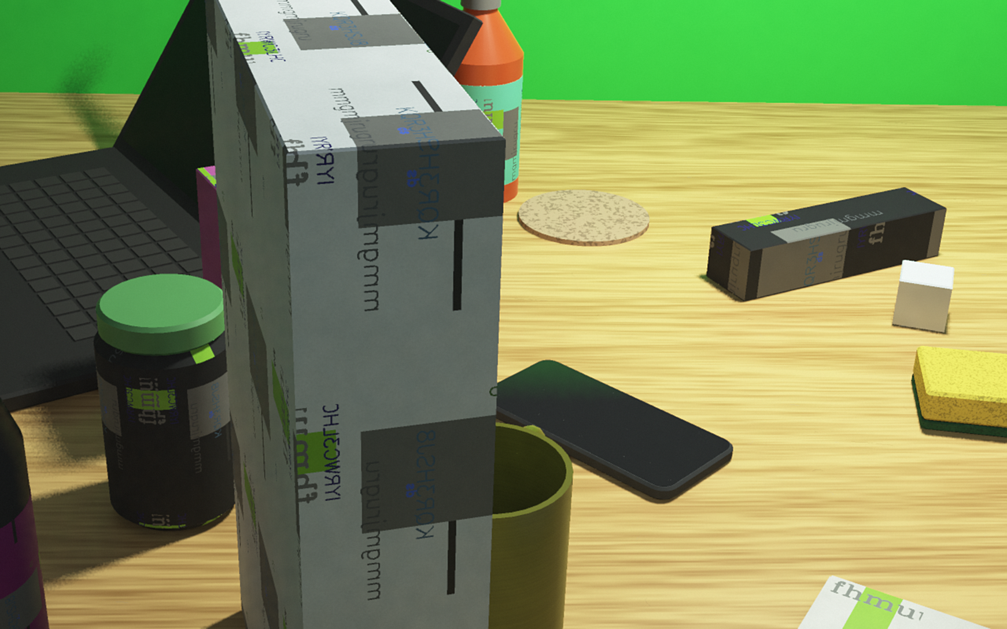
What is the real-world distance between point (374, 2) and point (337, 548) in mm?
195

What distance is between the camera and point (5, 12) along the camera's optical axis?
128.7 centimetres

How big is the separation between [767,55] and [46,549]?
855mm

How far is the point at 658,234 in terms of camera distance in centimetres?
108.5

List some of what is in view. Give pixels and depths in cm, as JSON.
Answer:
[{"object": "box", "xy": [824, 243], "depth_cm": 100.3}, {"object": "coaster", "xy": [584, 218], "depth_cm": 109.8}]

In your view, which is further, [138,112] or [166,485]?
[138,112]

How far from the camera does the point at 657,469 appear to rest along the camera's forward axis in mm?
786

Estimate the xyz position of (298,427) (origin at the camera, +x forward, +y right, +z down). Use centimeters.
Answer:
(42.2, -5.9, 3.2)

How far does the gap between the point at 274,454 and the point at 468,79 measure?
2.078 feet

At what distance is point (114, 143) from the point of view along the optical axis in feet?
3.858

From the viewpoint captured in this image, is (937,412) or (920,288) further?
(920,288)

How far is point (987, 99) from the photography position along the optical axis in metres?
1.375

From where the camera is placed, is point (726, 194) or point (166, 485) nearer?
point (166, 485)

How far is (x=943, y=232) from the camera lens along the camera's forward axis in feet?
3.631

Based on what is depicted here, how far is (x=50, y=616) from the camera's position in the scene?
0.674m

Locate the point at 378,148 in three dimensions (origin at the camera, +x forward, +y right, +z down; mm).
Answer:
(391, -33, -44)

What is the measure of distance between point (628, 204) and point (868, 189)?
0.673 ft

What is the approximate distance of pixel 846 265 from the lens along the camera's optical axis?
1.023 m
